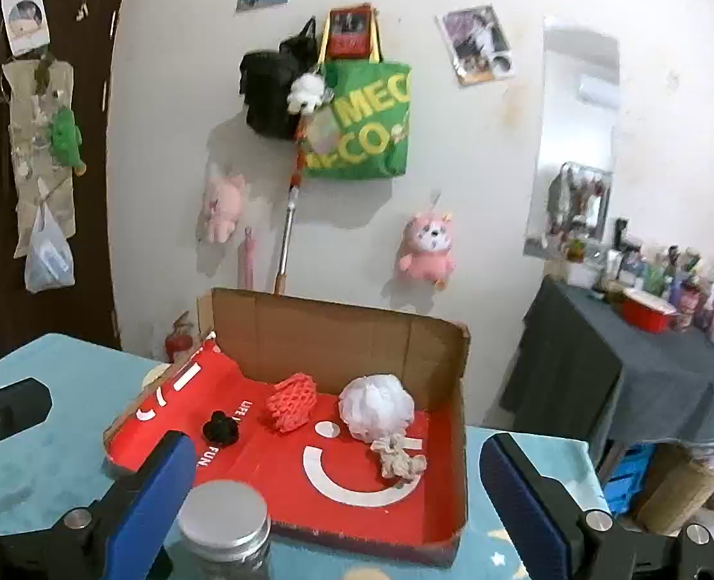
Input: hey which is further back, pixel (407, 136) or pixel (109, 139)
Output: Pixel (109, 139)
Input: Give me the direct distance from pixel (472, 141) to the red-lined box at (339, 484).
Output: 116.2 cm
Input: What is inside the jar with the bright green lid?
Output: The jar's lid is silver, not green, and its contents aren't clear.
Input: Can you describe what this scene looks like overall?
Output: An open cardboard box with a red lining sits on a light blue surface, holding a white puffy ball, a red netted item, a small black item and a beige piece, with a silver-lidded jar in front of it. Behind it is a pale wall with hanging bags, pink plush toys, pictures and a mirror, and to the right a dark-covered table is crowded with bottles and other items. Parts of a black and blue gripper show at the edges.
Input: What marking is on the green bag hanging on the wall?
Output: Large yellow lettering
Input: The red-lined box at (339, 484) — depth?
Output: 38.2 cm
